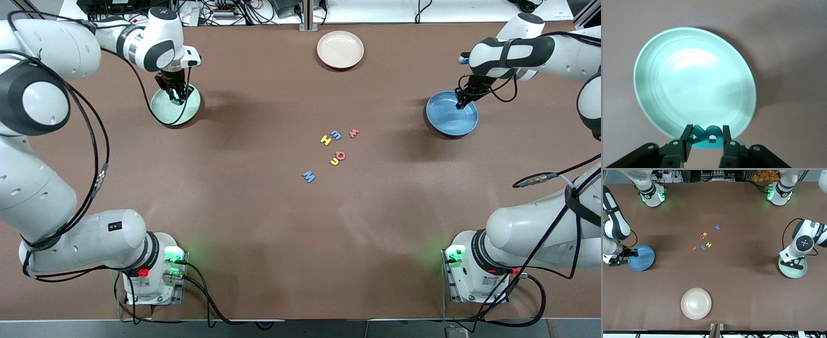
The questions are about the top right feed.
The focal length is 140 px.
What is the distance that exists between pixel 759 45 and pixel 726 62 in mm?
52

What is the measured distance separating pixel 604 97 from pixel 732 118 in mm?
277

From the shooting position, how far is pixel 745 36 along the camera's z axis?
189 mm

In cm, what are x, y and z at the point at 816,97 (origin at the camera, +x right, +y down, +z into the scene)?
(14.7, 1.8, 19.7)

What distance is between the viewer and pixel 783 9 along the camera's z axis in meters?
0.169

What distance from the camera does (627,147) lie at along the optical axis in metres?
0.335

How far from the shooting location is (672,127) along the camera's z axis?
0.260 metres

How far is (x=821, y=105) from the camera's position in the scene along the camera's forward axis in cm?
19.9

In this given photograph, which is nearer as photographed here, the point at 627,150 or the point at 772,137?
the point at 772,137

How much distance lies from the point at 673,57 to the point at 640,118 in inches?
6.51

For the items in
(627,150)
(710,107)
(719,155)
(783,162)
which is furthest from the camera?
(627,150)

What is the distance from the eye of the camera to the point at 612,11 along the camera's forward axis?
0.218 metres

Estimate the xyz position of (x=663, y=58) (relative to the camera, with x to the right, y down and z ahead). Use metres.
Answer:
(-0.086, -0.044, 0.222)

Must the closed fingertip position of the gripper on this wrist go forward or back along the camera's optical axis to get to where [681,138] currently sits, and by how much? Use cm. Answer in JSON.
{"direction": "back", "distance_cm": 3.7}

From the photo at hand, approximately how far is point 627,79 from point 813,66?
1.031 ft

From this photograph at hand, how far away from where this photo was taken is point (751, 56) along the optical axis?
0.644 ft

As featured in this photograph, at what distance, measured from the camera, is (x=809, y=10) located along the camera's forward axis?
0.164m

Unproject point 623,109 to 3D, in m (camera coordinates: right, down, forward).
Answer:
(-0.202, 0.053, 0.293)

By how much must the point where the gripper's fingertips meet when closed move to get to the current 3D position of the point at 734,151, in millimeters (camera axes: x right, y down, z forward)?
(24, -11, -60)

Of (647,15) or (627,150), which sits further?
(627,150)

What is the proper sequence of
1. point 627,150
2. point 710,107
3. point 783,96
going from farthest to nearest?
point 627,150, point 710,107, point 783,96

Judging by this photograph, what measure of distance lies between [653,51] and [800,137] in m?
0.278

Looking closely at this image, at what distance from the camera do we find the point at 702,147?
149 millimetres

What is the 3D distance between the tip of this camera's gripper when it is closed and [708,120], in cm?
8.1

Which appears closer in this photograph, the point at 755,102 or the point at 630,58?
the point at 755,102

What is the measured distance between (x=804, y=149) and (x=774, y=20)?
8.53 inches

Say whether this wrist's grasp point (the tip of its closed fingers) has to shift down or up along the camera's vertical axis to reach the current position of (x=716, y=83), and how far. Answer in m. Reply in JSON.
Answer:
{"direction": "up", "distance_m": 0.065}
